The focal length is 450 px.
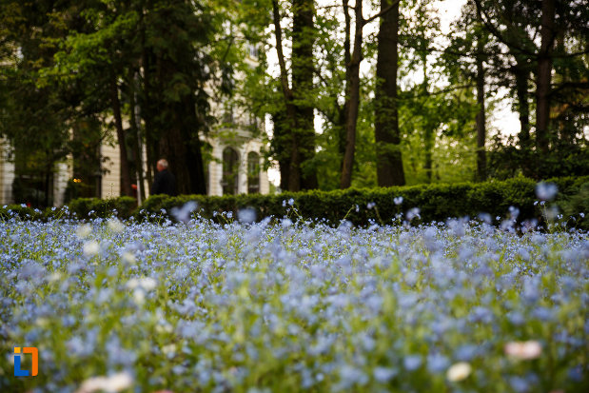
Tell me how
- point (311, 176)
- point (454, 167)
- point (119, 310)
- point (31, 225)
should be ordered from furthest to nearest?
1. point (454, 167)
2. point (311, 176)
3. point (31, 225)
4. point (119, 310)

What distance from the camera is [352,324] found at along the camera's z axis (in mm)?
2412

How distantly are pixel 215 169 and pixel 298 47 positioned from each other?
19.8 meters

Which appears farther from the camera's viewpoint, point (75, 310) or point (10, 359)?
point (75, 310)

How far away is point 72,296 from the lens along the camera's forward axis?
11.7ft

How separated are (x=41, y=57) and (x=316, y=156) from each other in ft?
38.6

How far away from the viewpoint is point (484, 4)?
556 inches

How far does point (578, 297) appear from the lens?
107 inches

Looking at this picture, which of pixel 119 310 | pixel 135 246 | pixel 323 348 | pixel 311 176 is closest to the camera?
pixel 323 348

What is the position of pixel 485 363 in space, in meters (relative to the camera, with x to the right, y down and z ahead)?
(0.90, 0.79, 2.12)

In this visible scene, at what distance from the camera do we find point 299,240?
5676 mm

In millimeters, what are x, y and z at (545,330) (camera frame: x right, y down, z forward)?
(1141, 609, 2047)

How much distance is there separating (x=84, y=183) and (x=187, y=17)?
15500mm

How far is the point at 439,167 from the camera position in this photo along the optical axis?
28.2 m

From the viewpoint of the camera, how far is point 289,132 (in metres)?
16.0

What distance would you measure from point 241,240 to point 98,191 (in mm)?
23767

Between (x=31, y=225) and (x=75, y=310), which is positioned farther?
(x=31, y=225)

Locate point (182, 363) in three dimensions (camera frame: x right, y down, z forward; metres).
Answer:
(-0.63, 0.94, 2.53)

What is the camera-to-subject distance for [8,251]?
5379mm

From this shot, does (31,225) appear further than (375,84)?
No

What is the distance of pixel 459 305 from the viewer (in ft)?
8.02

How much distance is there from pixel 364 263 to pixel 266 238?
1913mm

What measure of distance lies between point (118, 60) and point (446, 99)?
1198 cm
